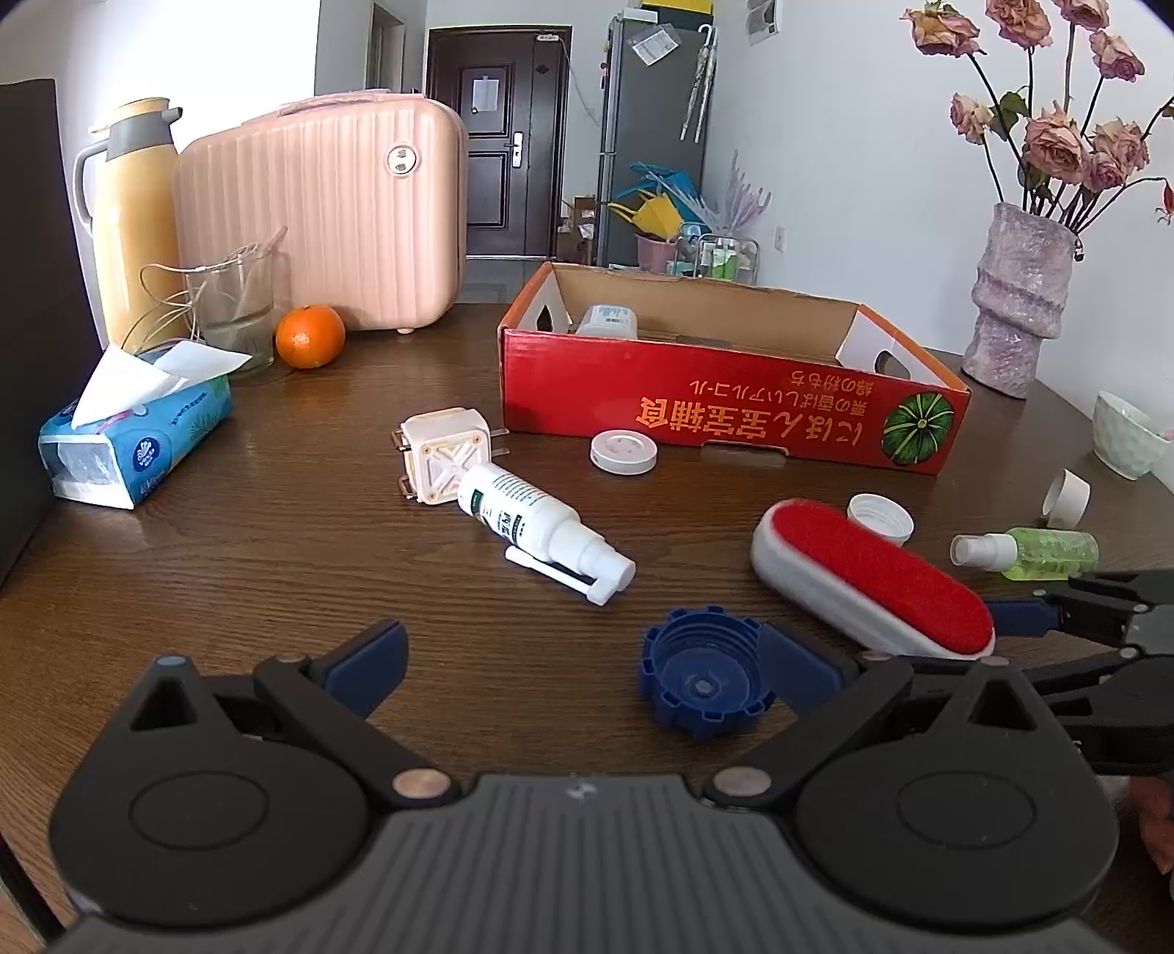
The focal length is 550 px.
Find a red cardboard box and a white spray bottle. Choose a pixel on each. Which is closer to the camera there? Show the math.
Red cardboard box: pixel (734, 412), depth ≈ 33.5 cm
White spray bottle: pixel (544, 529), depth ≈ 24.2 cm
Compare the depths: 24.2 < 33.5
Closer: white spray bottle
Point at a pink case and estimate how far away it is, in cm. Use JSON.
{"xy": [323, 213], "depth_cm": 41.9}
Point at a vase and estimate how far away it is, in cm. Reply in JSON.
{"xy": [1017, 309], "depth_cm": 48.2}
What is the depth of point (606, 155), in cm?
259.6
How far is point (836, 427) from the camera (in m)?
0.34
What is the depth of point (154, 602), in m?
0.20
